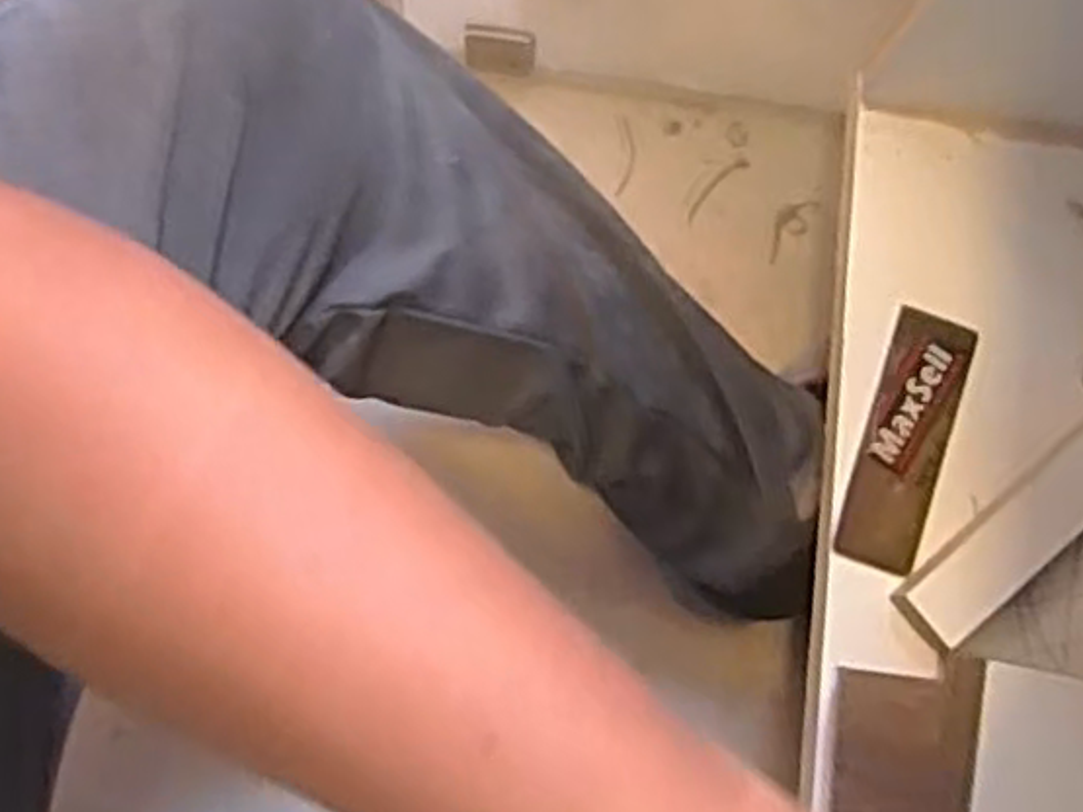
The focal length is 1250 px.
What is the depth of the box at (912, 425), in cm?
64.2
